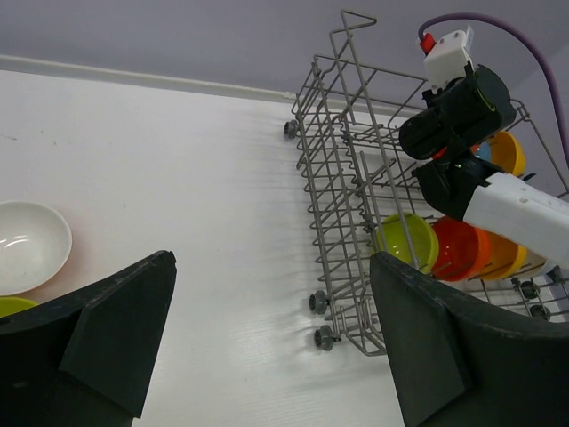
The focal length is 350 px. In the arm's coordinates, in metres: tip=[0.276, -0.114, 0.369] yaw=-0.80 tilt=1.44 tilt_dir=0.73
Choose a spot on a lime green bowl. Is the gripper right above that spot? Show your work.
Lime green bowl: pixel (423, 237)
Where the gripper would land: (191, 370)
Offset right in the picture ≈ 0.306 m
Offset up in the picture ≈ 0.183 m
Picture right, in the arm's axes = (cos(yaw), sin(yaw)) = (cos(-0.80), sin(-0.80)) = (0.697, -0.717)
Picture up, in the arm's axes = (-sin(yaw), cos(yaw)) = (0.717, 0.697)
Move = offset right × picture right + offset up × picture up = 0.306 × (0.697, -0.717) + 0.183 × (0.717, 0.697) = (0.344, -0.092) m
New position = tip + move = (0.276, -0.114) + (0.344, -0.092) = (0.620, -0.206) m
Length of the move = √(0.344² + (-0.092)²) = 0.356 m
Lined up (within 0.02 m)? 0.356 ≥ 0.02, so no
